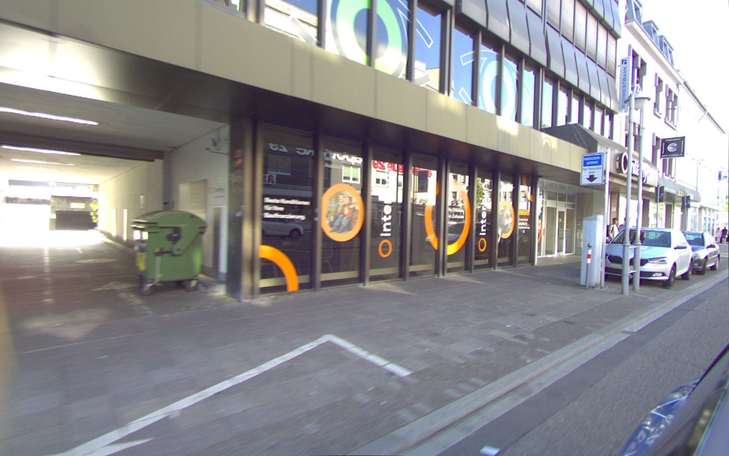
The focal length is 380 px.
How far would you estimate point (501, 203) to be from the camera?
11541 mm

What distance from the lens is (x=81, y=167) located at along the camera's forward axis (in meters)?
15.0

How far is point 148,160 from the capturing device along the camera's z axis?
39.0ft

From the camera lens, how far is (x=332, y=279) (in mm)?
8440

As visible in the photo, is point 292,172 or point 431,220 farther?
point 292,172

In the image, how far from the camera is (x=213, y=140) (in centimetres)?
708

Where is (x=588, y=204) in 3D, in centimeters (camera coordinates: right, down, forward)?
(1127, -90, 1856)

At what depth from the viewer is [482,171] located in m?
11.8

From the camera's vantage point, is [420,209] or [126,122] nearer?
[126,122]

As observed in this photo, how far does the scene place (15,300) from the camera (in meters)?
5.76

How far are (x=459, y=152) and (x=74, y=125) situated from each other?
825 cm

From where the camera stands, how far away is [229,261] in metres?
6.68

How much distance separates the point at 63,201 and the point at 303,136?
32.8m

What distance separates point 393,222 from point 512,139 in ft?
10.8

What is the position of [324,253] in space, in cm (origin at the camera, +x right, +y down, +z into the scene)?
(-81, 65, 870)

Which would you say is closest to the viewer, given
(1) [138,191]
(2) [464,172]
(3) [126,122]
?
(3) [126,122]

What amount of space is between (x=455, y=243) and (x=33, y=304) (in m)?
8.68

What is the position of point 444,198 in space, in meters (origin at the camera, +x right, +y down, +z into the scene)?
(2.15, -0.62, 9.57)

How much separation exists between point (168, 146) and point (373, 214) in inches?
216

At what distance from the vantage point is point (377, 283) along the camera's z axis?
8101 millimetres

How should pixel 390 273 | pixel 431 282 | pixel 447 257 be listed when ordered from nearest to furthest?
1. pixel 431 282
2. pixel 390 273
3. pixel 447 257

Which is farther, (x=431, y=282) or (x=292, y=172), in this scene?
(x=292, y=172)

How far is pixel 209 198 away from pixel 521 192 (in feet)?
34.2
